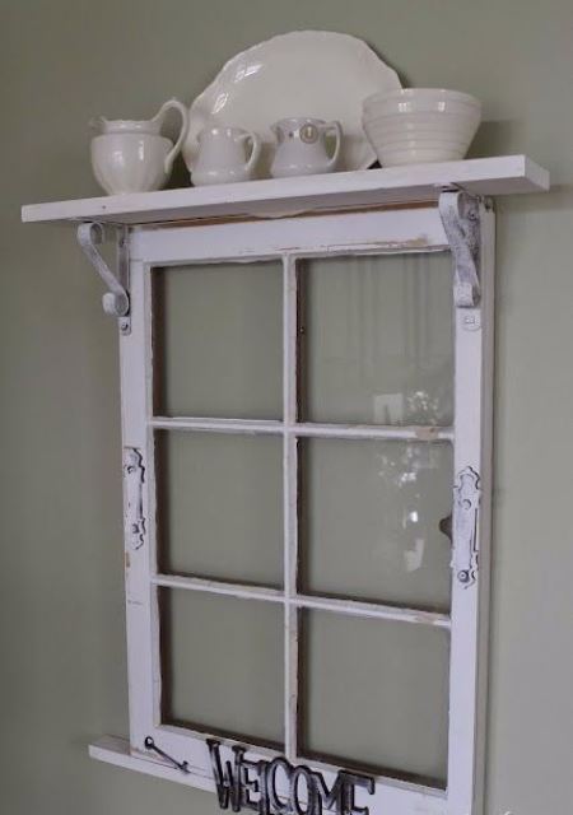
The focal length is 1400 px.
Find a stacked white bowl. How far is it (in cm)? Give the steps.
Location: (420, 125)
Opposite edges: (364, 127), (479, 121)
Apparent size = √((479 - 364)² + (127 - 121)²) = 115 px
True size ≈ 14.4 cm
Depth = focal length × true size / apparent size = 1400 × 14.4 / 115 = 175.3 cm
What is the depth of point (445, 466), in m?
1.943
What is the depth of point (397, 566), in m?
1.989
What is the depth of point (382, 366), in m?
1.977
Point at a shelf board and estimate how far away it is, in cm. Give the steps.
Location: (304, 194)
Opposite edges: (22, 217), (545, 171)
Apparent size = √((545 - 22)² + (217 - 171)²) = 525 px
True size ≈ 68.5 cm
Depth = focal length × true size / apparent size = 1400 × 68.5 / 525 = 182.7 cm
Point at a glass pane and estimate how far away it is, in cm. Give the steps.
Location: (377, 694)
Opposite edges: (320, 611), (438, 785)
Apparent size = √((438 - 320)² + (785 - 611)²) = 210 px
True size ≈ 30.2 cm
Depth = focal length × true size / apparent size = 1400 × 30.2 / 210 = 201.3 cm
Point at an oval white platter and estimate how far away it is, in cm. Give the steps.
Location: (296, 92)
Opposite edges: (191, 107), (397, 77)
Apparent size = √((397 - 191)² + (107 - 77)²) = 208 px
True size ≈ 29.5 cm
Depth = focal length × true size / apparent size = 1400 × 29.5 / 208 = 198.6 cm
